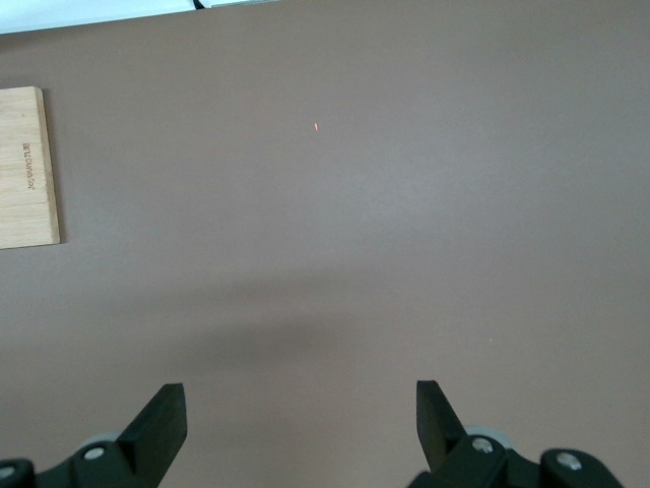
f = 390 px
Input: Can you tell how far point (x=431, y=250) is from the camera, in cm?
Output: 58.6cm.
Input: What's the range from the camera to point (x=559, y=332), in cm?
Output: 58.3cm.
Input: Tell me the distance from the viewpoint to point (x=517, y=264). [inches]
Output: 22.9in.
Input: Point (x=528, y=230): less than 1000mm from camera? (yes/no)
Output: Yes.
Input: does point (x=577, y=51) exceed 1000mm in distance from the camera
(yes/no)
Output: No.
